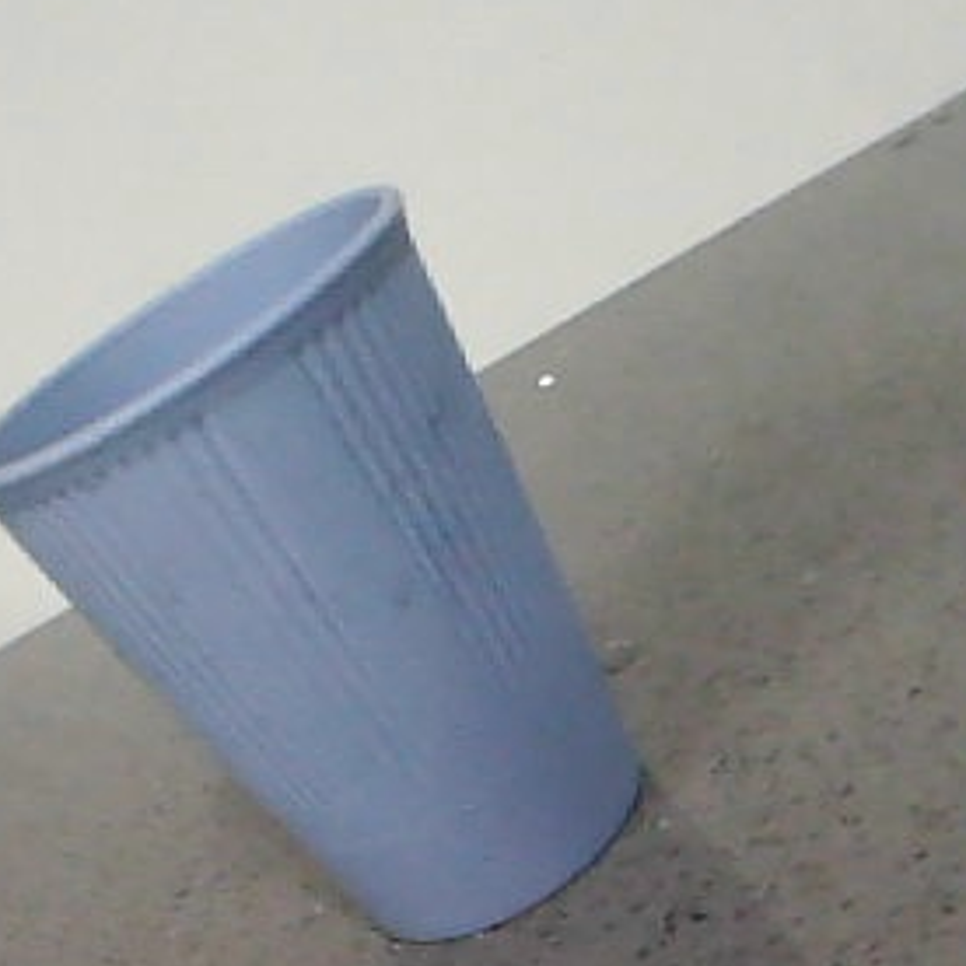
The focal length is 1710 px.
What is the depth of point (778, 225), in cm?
51.2
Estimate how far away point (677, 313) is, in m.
0.496
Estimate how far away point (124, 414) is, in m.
0.232
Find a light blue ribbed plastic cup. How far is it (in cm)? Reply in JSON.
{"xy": [267, 488], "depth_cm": 23.9}
